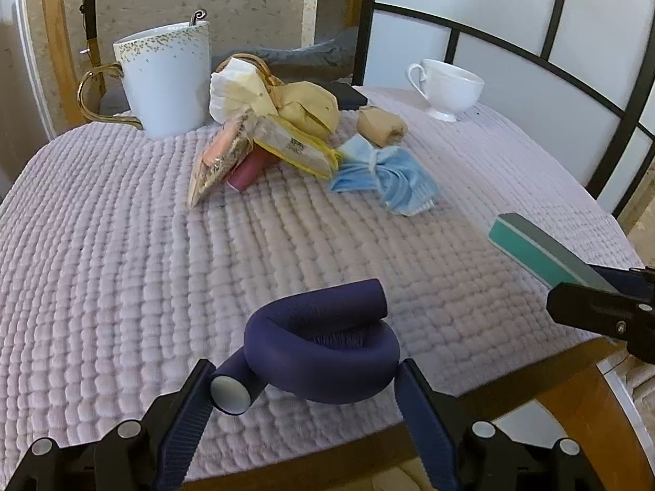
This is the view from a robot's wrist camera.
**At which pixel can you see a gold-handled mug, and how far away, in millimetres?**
(166, 83), 219 millimetres

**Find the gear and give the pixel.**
I can't spot any gear.

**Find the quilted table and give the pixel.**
(98, 271)

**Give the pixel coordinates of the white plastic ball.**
I can't answer that: there isn't a white plastic ball in the photo.

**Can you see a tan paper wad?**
Yes.

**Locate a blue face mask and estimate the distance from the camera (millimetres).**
(386, 177), 197 millimetres

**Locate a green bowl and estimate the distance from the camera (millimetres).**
I can't find the green bowl in this picture.

